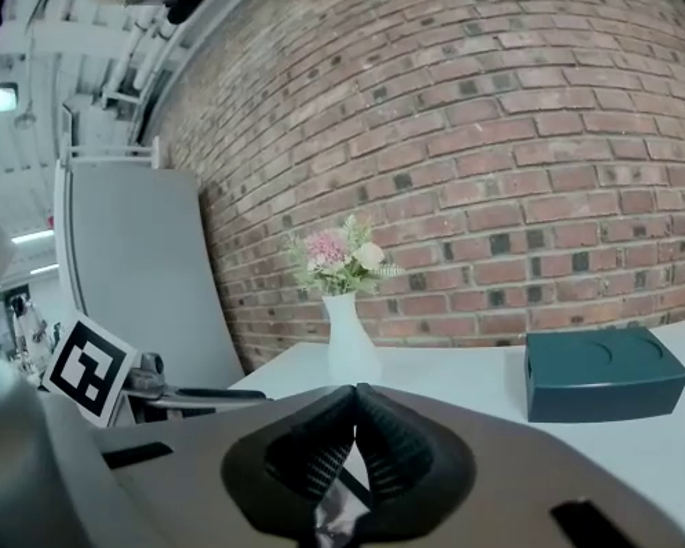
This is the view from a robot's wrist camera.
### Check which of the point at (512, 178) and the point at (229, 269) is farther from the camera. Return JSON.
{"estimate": "point at (229, 269)"}

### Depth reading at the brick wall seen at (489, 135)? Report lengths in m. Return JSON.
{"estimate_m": 0.342}

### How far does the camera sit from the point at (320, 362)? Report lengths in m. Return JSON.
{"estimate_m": 0.550}

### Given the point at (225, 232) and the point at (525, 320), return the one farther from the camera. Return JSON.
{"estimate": "point at (225, 232)"}

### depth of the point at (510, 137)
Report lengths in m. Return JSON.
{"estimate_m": 0.320}

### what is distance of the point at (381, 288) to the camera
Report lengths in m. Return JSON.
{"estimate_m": 0.539}

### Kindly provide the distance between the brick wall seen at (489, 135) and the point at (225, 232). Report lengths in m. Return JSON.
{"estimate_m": 0.978}

